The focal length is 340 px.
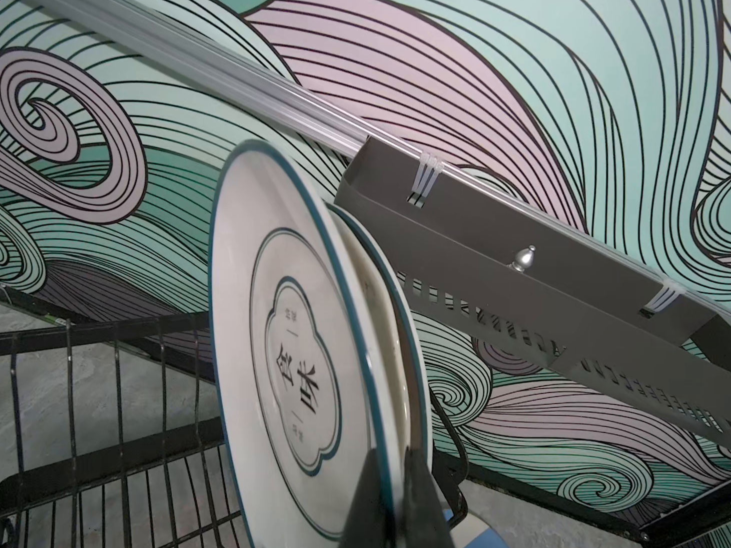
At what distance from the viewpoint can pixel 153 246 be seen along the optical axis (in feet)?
1.51

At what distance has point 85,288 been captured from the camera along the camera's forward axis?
0.52m

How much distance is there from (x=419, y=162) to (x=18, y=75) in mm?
414

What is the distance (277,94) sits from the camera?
0.30 meters

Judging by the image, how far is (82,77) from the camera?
0.36 metres

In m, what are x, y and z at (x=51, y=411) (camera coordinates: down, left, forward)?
(0.147, 0.354, 0.417)

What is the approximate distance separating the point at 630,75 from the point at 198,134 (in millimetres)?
415

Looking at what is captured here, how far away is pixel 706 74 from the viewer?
0.849 feet

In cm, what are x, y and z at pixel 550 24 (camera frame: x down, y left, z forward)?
(-19.3, -15.3, 26.6)

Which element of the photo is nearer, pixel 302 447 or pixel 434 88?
pixel 302 447

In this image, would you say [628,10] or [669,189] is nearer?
[628,10]

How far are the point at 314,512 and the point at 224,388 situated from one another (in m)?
0.08

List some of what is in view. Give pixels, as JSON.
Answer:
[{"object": "raised basket", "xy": [108, 334]}]

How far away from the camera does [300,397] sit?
15.2 cm

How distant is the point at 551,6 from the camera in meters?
0.26

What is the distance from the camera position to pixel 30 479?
12.46 inches

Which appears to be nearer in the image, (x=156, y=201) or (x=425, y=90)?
(x=425, y=90)

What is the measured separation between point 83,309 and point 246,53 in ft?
1.46
